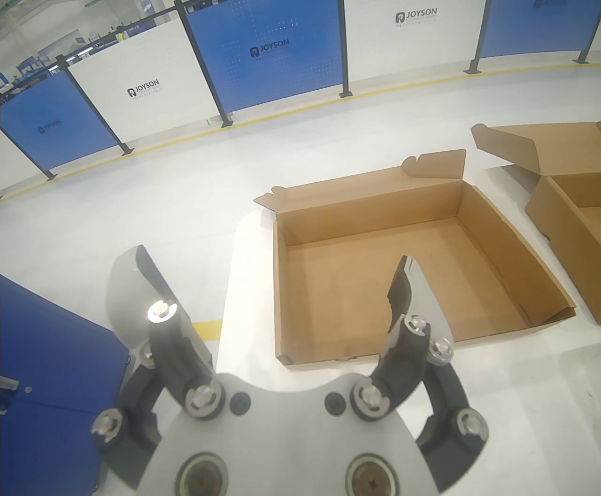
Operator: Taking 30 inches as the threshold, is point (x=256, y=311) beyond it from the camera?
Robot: No
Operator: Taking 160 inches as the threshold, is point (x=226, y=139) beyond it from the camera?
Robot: No
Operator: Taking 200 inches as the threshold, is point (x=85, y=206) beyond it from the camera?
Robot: No
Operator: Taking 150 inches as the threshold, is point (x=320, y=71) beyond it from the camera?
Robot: No
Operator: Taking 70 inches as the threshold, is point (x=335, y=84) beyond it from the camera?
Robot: Yes
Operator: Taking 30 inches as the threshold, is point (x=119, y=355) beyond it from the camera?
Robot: Yes
